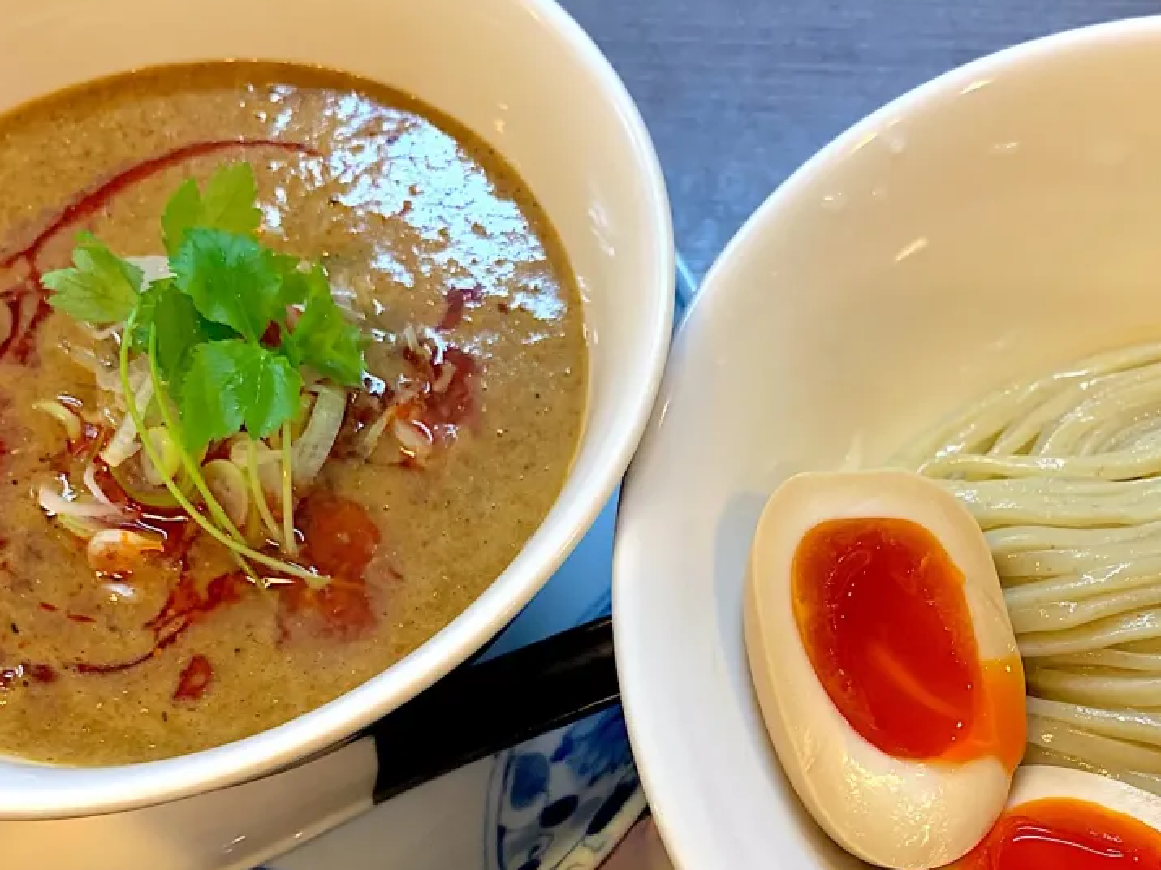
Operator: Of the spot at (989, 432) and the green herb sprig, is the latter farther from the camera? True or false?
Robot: False.
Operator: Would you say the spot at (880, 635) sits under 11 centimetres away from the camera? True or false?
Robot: False.
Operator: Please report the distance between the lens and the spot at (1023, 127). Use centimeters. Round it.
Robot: 27 centimetres.
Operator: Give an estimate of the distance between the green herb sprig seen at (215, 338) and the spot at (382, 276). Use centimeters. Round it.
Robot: 3 centimetres.
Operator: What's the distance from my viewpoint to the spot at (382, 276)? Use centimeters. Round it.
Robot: 27 centimetres.
